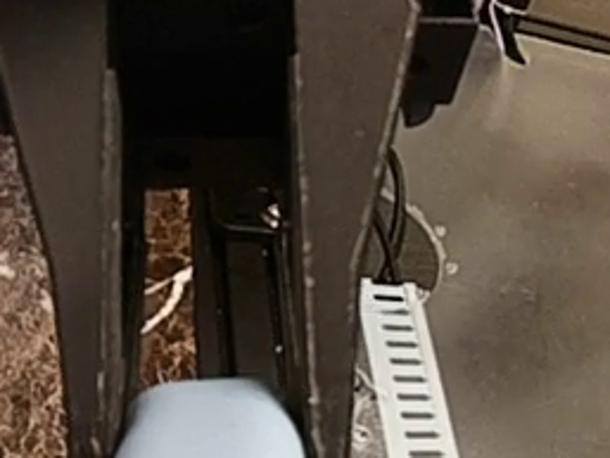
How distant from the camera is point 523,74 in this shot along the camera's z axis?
68.3cm

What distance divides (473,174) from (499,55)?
0.189 meters

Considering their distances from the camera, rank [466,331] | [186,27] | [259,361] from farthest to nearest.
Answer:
[466,331] → [259,361] → [186,27]

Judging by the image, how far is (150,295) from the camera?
1.333ft

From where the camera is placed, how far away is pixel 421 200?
0.521 metres

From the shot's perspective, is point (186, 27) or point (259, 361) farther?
point (259, 361)

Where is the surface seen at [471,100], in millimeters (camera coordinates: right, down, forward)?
(131, -99, 626)

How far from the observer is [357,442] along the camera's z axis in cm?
38.8

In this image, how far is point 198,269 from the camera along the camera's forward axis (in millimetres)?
428

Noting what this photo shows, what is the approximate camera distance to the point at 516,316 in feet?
1.548

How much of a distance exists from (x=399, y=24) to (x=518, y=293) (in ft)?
1.285

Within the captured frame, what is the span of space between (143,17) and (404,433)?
1.009 ft

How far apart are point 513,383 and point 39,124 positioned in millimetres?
372

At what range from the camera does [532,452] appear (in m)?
0.405

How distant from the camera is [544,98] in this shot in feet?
2.182

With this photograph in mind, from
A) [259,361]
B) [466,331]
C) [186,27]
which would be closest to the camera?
[186,27]

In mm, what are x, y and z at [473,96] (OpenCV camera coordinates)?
(135, -104, 635)

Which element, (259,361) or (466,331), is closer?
(259,361)

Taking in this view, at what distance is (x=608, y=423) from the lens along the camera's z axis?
17.10 inches

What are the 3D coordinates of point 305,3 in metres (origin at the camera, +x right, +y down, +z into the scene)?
(0.000, -0.033, 0.117)

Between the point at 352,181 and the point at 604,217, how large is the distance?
0.504 m
